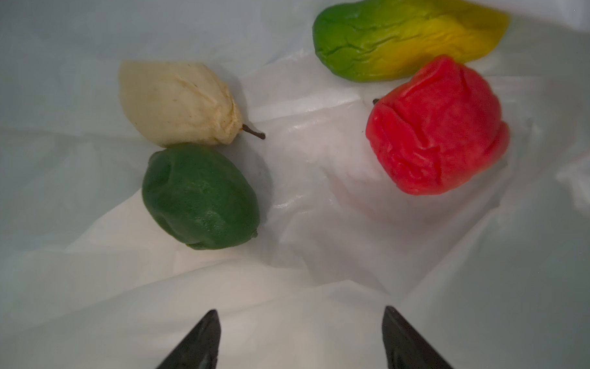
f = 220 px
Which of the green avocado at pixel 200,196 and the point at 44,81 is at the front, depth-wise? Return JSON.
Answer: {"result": "green avocado at pixel 200,196"}
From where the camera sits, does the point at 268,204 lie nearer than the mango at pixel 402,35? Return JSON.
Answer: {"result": false}
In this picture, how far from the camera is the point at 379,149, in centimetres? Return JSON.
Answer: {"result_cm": 13.6}
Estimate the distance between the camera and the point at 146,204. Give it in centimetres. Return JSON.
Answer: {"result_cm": 15.2}
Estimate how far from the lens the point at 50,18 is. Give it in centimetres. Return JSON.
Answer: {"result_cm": 28.8}
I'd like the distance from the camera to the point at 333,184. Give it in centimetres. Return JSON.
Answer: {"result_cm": 17.9}
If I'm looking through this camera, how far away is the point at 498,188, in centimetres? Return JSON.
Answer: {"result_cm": 15.4}
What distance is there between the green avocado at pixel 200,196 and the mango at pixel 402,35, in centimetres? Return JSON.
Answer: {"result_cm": 16.3}
